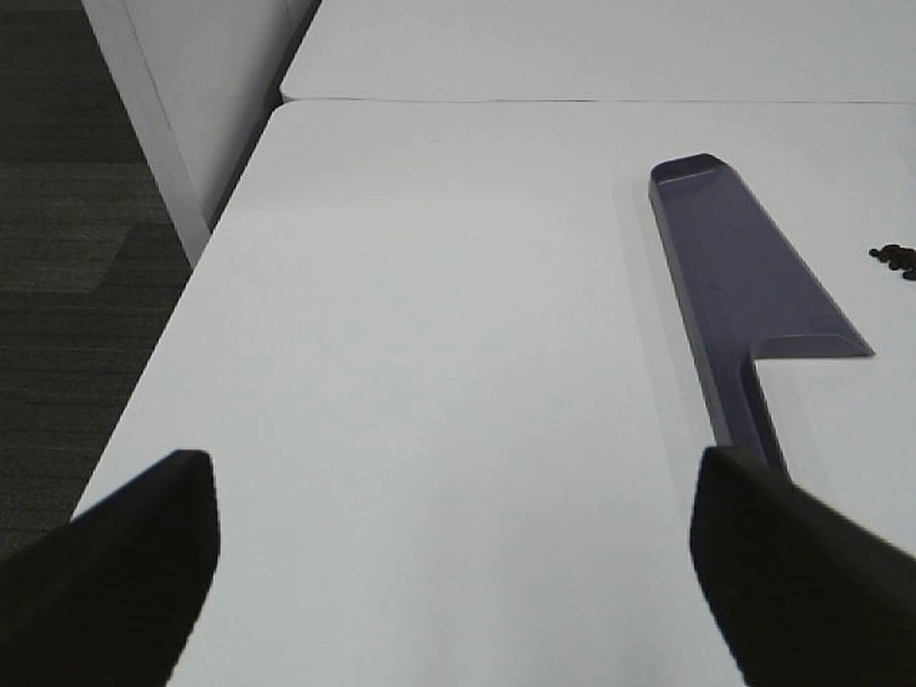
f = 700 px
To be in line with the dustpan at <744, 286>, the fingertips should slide 21.4 centimetres to the right.
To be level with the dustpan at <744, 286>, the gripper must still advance 37.9 centimetres.
